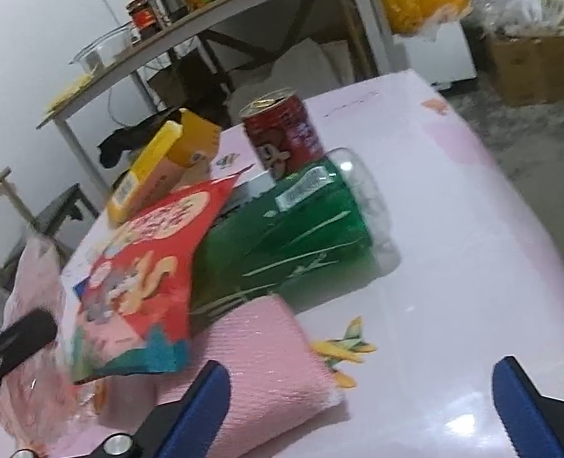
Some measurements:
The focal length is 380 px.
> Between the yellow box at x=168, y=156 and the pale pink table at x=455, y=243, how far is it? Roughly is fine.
The real-world distance between the pale pink table at x=455, y=243 and the yellow box at x=168, y=156 is approximately 27 centimeters.
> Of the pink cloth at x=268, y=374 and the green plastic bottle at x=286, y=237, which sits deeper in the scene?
For the pink cloth at x=268, y=374 versus the green plastic bottle at x=286, y=237, the deeper object is the green plastic bottle.
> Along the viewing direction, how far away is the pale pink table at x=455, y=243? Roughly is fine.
From where the picture was taken, the pale pink table at x=455, y=243 is about 25 centimeters away.
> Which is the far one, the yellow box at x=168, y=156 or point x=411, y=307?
Ranking the yellow box at x=168, y=156 and point x=411, y=307 by depth, the farther comes out as the yellow box at x=168, y=156.
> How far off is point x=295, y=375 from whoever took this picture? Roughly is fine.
In this image, the depth of point x=295, y=375 is roughly 19 centimeters.
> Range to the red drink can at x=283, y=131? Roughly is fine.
The camera sees the red drink can at x=283, y=131 at a depth of 35 centimeters.
